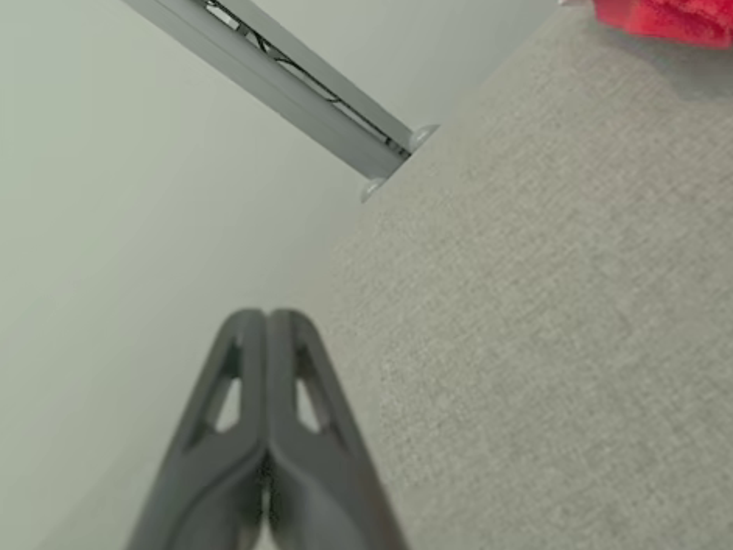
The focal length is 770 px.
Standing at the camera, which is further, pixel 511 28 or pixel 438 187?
pixel 511 28

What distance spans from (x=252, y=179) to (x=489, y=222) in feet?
1.527

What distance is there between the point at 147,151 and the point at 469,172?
0.445 metres

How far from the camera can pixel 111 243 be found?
780 mm

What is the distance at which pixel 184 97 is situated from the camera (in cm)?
70.0

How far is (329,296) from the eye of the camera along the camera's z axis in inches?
16.27

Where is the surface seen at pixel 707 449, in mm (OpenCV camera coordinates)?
(84, 44, 200)

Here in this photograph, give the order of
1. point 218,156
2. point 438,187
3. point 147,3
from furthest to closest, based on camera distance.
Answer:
point 218,156 → point 147,3 → point 438,187

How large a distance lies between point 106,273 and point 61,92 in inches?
8.07

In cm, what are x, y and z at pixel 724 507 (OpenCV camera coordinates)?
(8.4, 5.5, 18.9)

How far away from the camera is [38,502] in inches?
39.47

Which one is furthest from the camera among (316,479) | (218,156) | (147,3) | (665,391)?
(218,156)

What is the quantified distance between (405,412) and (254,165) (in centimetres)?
49.5

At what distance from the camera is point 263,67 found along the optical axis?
699 millimetres

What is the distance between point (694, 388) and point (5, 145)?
26.80 inches

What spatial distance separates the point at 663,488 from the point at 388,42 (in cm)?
56.3

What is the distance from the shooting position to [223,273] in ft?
2.679

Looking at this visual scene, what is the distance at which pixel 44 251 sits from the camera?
0.779 metres

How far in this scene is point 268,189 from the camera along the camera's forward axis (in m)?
0.764

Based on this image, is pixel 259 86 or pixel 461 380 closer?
pixel 461 380

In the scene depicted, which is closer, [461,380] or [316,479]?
[316,479]

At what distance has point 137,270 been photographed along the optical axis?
2.637ft

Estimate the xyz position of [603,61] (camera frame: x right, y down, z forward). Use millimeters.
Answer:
(98, -90, 337)
